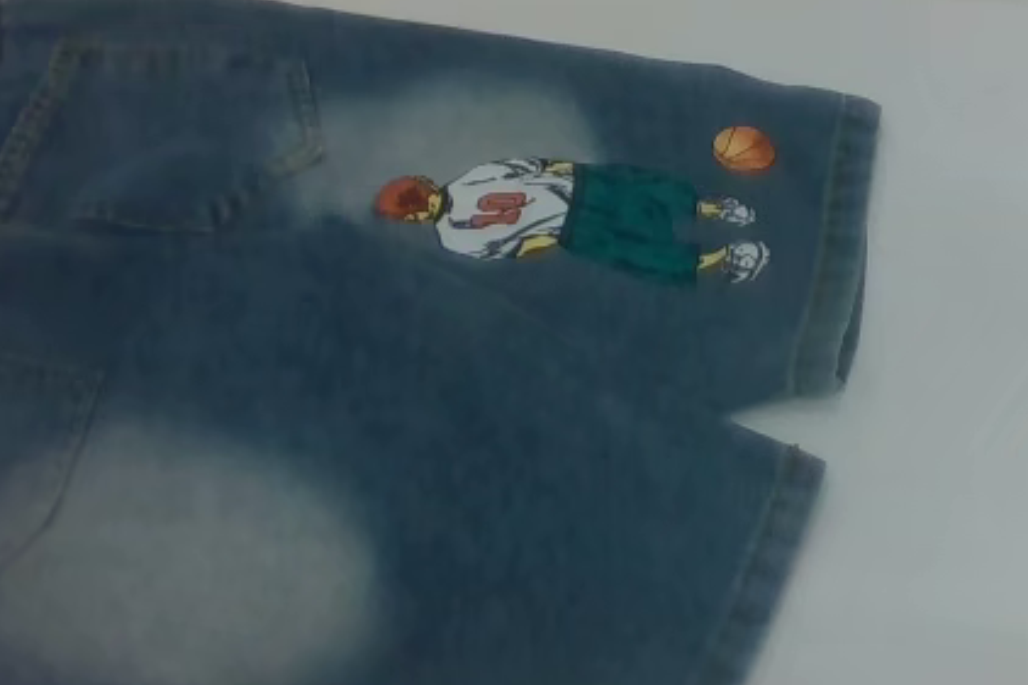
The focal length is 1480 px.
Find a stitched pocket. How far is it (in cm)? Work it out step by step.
Pixel: (132, 137)
Edge pixels: (11, 131), (320, 143)
Size in pixels = √((320 − 11)² + (143 − 131)²) = 309 px
Real size ≈ 13.0 cm
Depth = focal length × real size ÷ size in pixels = 1480 × 13.0 ÷ 309 = 62.3 cm
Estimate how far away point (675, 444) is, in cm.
53.6
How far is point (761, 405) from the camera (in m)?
0.550
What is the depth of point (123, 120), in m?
0.637
